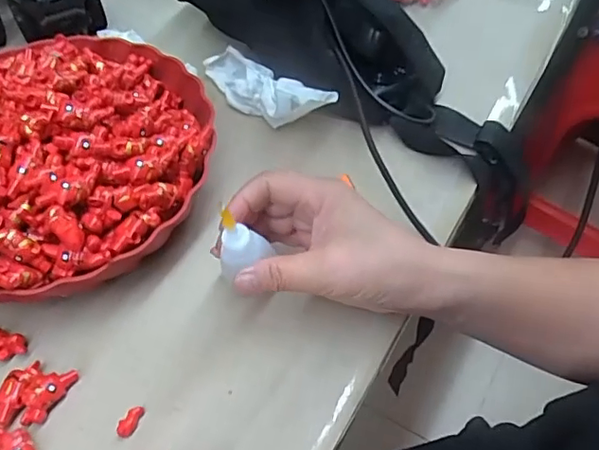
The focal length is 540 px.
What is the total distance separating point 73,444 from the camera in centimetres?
30.3

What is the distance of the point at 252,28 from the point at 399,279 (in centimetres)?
25.7

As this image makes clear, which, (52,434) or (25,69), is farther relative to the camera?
(25,69)

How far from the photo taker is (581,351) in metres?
0.336

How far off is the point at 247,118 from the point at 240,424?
0.254 meters

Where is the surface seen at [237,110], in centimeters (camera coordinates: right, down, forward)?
(-5.4, -9.7, 46.4)

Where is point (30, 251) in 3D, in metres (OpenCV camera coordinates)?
(-0.156, 0.015, 0.307)

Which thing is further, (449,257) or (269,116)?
(269,116)

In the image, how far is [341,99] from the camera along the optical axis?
1.422 ft

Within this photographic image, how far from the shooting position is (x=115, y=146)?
33.2 centimetres

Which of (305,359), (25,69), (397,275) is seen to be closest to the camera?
(397,275)

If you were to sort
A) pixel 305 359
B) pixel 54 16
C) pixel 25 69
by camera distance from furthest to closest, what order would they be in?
pixel 54 16 > pixel 25 69 > pixel 305 359

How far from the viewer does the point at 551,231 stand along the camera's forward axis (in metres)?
1.196

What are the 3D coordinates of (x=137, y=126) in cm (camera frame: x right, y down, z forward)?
(-10.5, -6.4, 34.9)

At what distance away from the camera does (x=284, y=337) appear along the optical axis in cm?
33.4

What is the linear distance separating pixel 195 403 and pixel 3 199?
166mm

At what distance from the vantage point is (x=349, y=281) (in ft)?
0.969

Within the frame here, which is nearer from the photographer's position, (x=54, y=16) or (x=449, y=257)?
(x=449, y=257)

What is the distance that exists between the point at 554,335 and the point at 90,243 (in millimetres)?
282

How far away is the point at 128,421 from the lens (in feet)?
0.989

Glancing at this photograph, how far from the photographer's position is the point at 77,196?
0.315 meters

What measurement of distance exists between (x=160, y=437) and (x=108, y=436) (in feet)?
0.101

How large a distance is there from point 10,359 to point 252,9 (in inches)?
12.15
